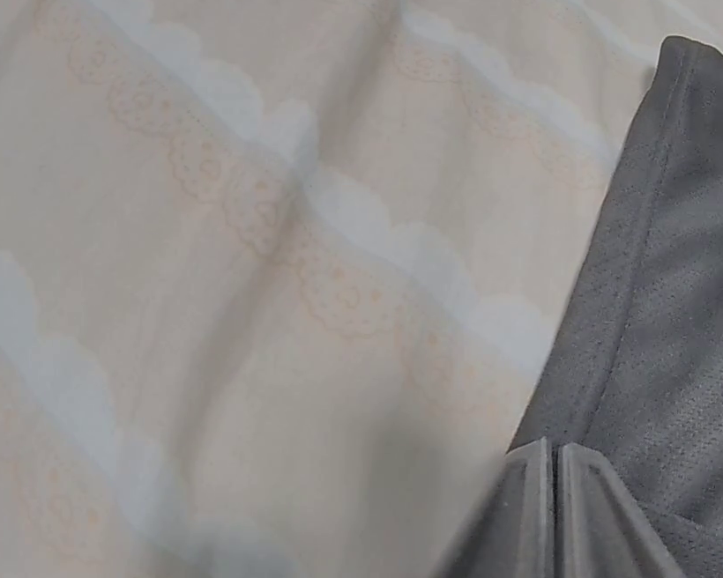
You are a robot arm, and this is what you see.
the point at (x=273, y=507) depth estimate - 9.3cm
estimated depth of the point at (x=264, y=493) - 9.4cm
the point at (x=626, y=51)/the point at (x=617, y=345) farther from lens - the point at (x=626, y=51)
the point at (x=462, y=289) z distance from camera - 11.2cm
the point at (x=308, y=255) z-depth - 11.2cm
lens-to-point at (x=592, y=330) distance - 10.7cm
